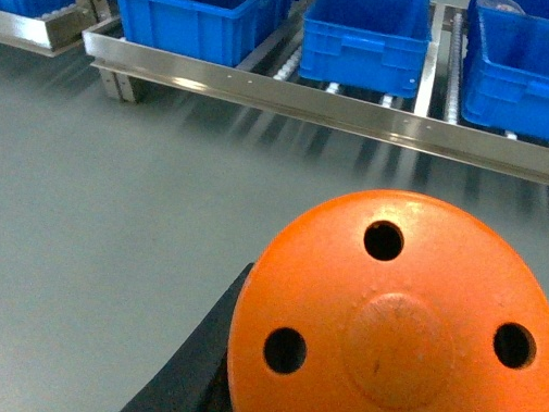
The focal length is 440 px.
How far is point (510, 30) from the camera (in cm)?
133.2
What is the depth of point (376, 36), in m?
1.050
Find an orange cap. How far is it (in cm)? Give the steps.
Pixel: (398, 310)
Endpoints: (237, 301), (547, 301)
Size in pixels = 547 - 237 = 310 px
Physical size ≈ 5.1 cm
Distance from the camera = focal length × physical size / size in pixels = 440 × 5.1 / 310 = 7.2 cm
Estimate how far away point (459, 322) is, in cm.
6.9
